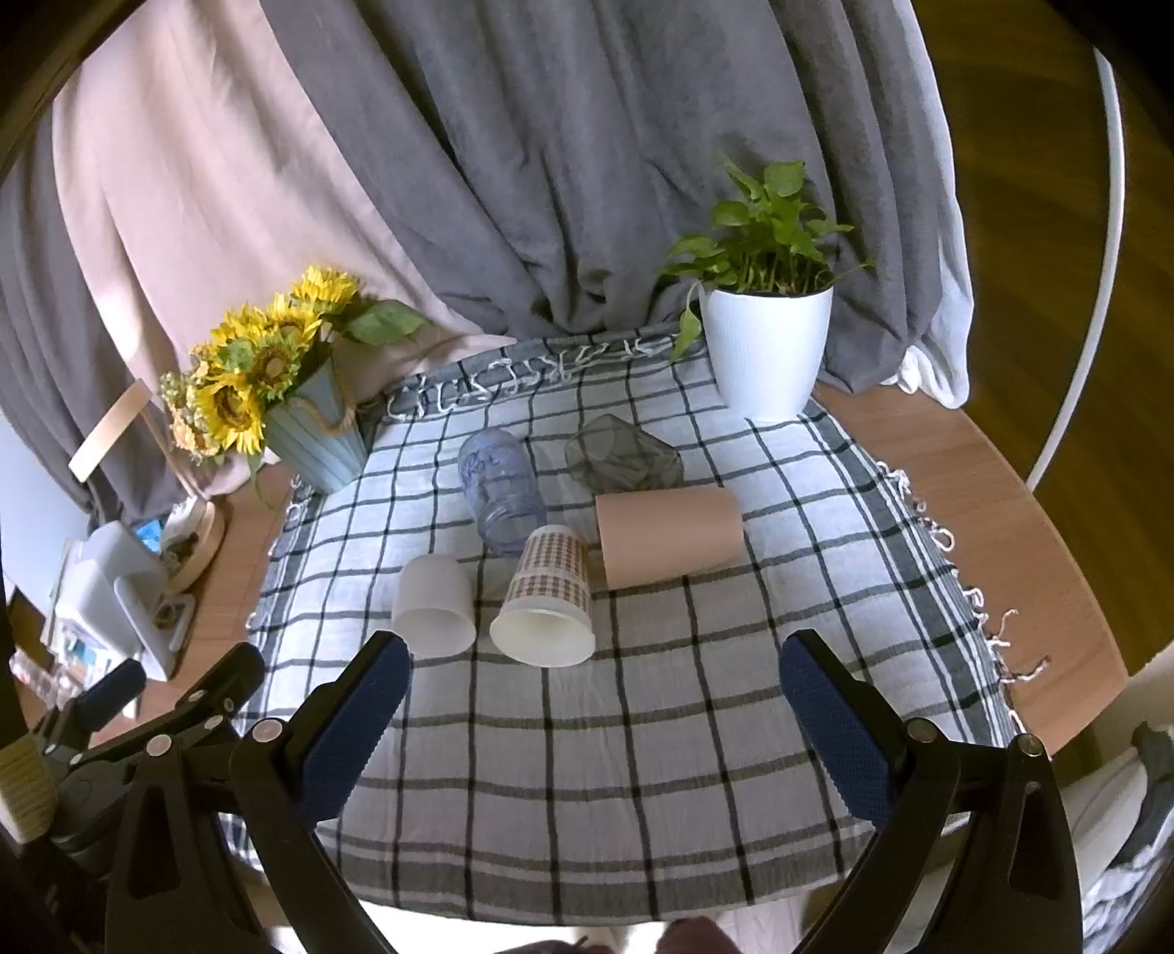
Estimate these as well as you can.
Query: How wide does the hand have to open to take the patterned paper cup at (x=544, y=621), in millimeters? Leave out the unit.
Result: 60
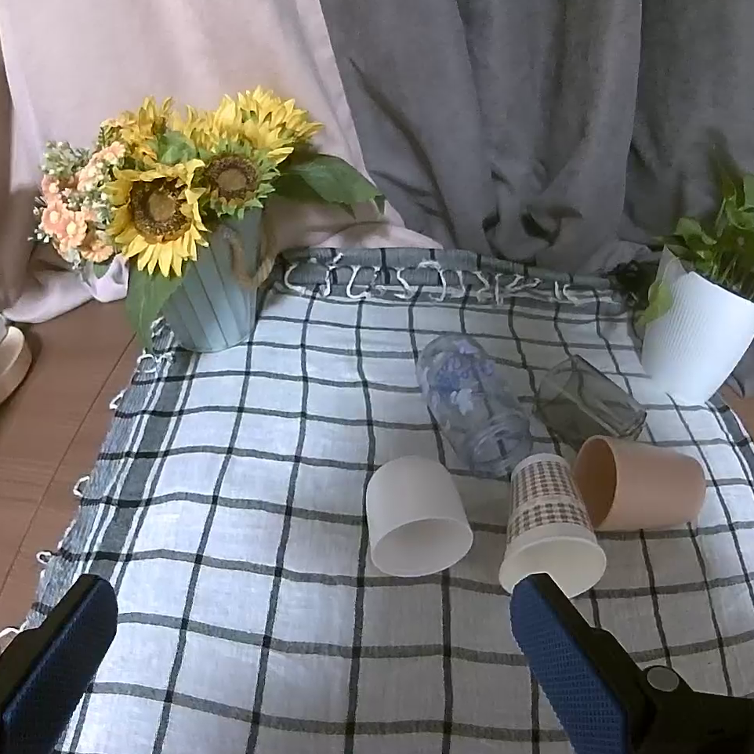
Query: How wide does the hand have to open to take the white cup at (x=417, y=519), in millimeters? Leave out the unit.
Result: 64
